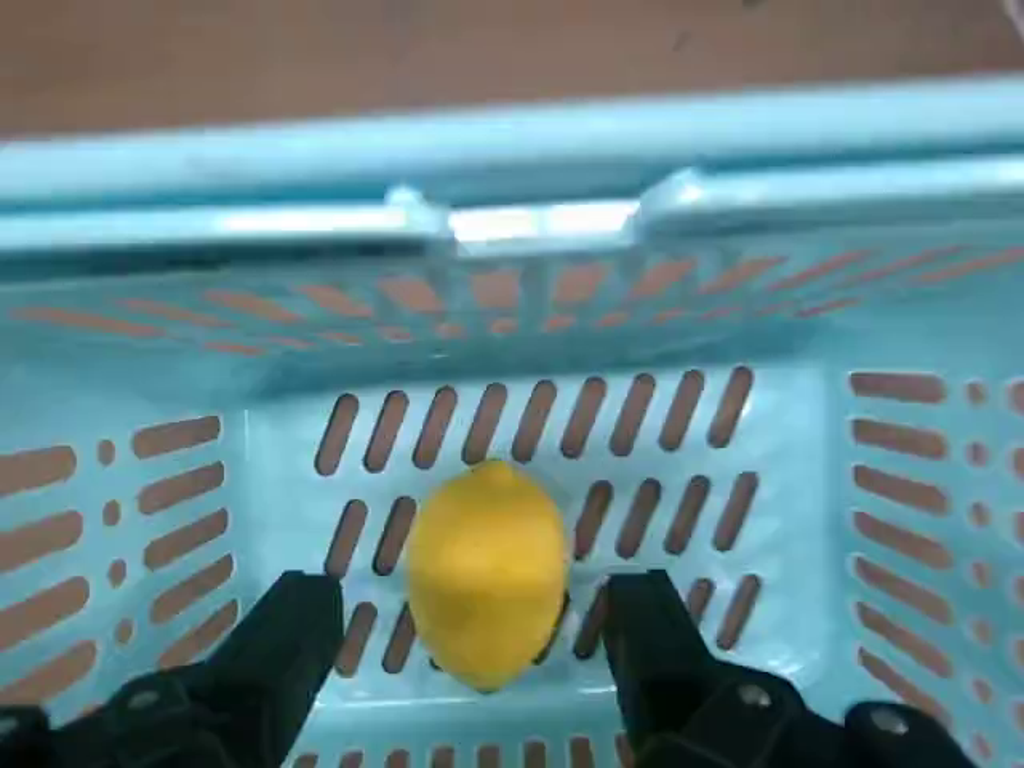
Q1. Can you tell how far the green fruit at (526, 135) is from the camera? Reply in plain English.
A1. There isn't a green fruit in this view.

